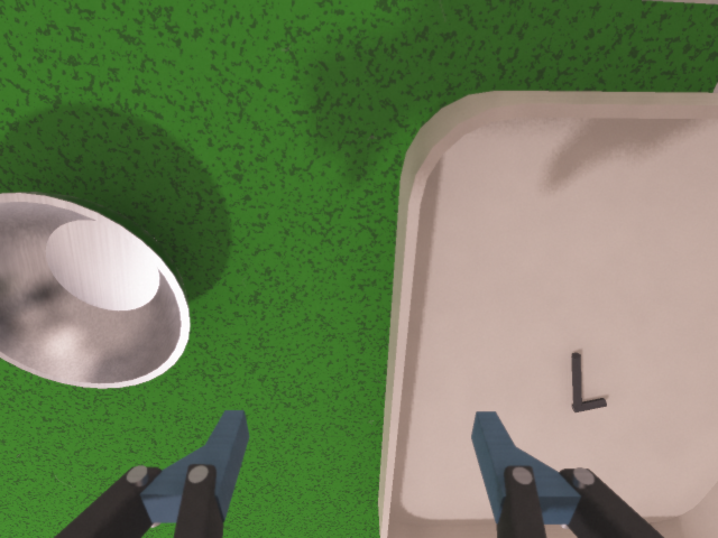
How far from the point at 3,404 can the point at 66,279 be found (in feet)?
0.369

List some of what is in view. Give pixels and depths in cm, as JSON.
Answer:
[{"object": "tray", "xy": [548, 289], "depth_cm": 19.1}, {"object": "hex key", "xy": [578, 389], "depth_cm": 22.2}, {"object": "bowl", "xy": [86, 294], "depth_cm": 18.6}]

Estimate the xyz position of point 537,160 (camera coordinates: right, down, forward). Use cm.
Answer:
(7.0, -4.3, 15.8)

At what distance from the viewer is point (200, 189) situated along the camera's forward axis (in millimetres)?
165

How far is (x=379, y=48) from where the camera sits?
13.9cm

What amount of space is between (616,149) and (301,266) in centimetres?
13.8

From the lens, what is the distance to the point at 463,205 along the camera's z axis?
16.7 cm

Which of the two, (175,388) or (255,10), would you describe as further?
(175,388)

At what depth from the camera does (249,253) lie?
0.594 feet

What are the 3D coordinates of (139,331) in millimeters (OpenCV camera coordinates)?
(-103, 29, 189)

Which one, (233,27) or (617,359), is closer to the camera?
(233,27)

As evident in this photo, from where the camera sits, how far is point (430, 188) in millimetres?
163

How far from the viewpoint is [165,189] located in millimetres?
164

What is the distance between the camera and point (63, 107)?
0.482ft

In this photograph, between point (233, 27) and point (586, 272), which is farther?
point (586, 272)

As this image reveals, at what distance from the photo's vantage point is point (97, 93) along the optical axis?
14.5 centimetres

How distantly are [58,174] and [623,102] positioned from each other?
20.7 cm

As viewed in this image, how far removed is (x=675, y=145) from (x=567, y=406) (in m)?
0.152
